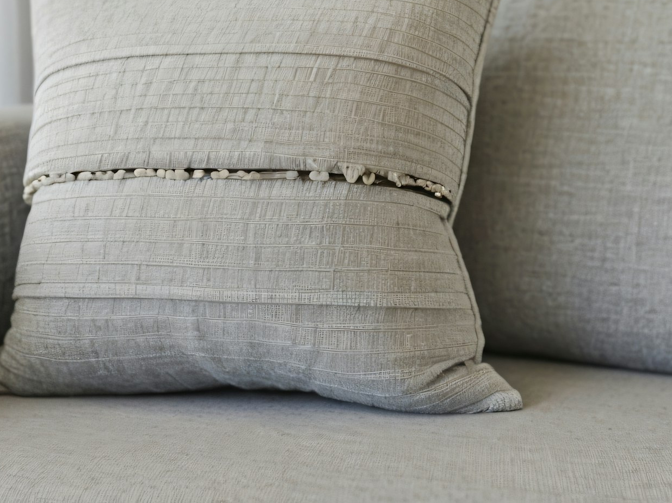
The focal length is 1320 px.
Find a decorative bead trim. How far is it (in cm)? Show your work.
Position in the image: (242, 174)
Edges: (34, 180), (451, 193)
Size in pixels = sqrt((451 - 34)**2 + (193 - 180)**2) = 417 px
Real size ~ 35.7 cm
Distance = focal length * real size / size in pixels = 1320 * 35.7 / 417 = 113.0 cm
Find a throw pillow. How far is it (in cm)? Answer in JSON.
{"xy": [256, 184], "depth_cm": 111.7}
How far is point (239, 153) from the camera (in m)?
1.121
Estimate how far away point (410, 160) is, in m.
1.131
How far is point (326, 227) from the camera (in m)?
1.098
